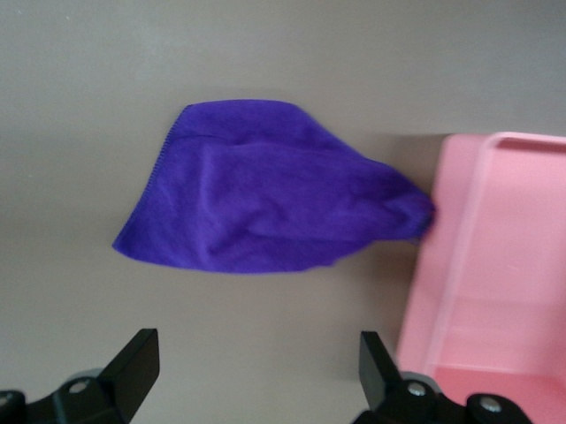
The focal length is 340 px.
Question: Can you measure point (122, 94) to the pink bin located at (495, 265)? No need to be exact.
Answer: Around 0.47m.

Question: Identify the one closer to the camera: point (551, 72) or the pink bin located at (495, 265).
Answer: Point (551, 72) is the nearer one.

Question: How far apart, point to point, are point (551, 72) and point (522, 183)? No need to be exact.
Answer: That's roughly 0.11m.

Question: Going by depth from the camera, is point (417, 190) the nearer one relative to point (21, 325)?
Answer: yes

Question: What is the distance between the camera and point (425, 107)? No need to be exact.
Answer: Estimated at 0.36m.

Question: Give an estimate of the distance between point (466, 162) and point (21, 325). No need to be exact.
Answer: That's roughly 0.58m.

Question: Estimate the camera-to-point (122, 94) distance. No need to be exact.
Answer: It's about 0.36m away.

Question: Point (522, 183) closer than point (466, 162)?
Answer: no

